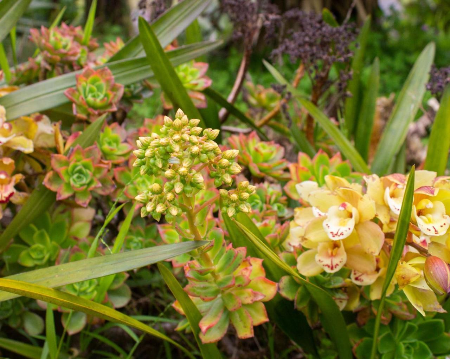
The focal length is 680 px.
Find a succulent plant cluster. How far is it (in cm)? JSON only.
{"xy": [185, 168], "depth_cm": 64.5}
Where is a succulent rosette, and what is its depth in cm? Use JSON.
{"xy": [228, 290], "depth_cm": 76.9}
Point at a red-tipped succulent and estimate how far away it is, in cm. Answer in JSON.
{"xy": [79, 175], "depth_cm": 86.4}
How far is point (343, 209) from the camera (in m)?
0.74
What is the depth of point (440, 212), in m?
0.71
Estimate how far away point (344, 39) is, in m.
1.07
